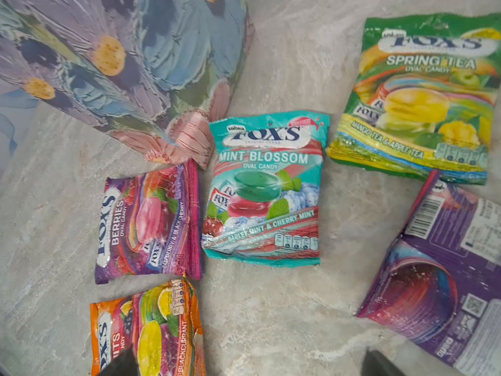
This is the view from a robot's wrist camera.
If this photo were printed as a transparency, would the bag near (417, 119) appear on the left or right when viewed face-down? left
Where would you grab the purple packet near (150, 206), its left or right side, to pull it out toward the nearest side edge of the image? left
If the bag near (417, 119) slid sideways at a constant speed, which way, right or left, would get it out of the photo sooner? right
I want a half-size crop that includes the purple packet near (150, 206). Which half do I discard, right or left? right
